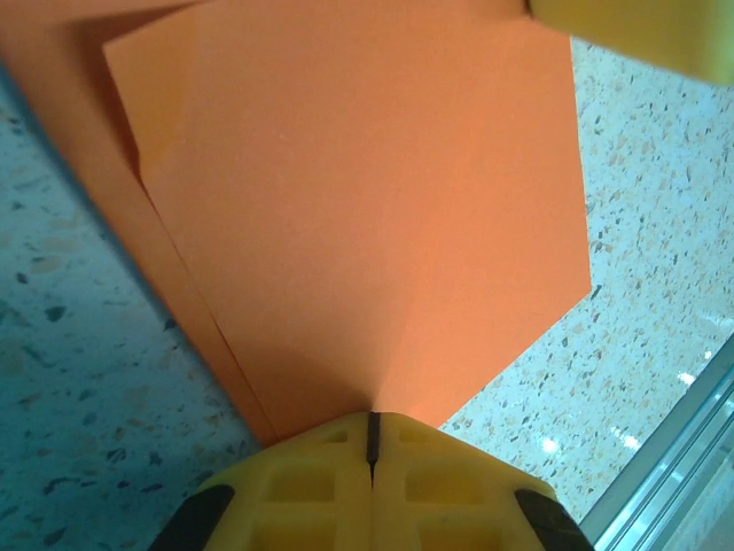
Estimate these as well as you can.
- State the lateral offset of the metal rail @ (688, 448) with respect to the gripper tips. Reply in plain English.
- Around 16.1 centimetres right.
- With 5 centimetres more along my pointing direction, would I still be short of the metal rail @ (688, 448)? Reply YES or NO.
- YES.
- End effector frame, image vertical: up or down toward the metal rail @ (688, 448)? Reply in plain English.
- Direction: down.
